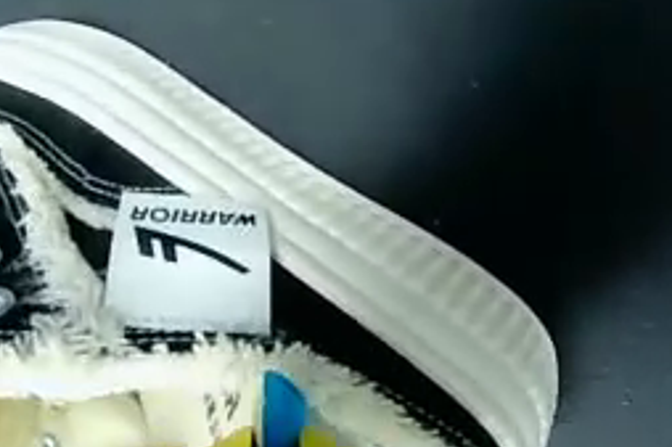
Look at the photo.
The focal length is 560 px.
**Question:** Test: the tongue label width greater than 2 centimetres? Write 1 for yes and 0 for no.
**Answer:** 1

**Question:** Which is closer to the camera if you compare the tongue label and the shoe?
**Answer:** the tongue label

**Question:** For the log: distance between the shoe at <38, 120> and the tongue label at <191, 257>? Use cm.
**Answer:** ~7 centimetres

